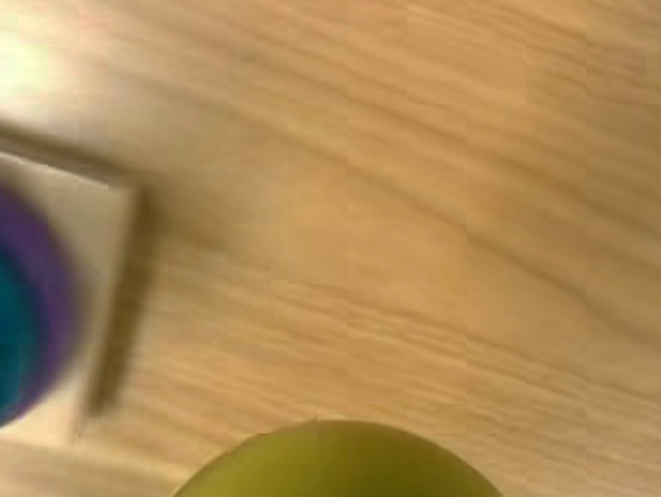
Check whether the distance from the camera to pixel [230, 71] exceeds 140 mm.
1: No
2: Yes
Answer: 2
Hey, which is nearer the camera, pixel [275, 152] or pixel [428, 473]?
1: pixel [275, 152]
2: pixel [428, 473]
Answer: 2
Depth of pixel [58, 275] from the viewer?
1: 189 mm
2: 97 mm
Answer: 1
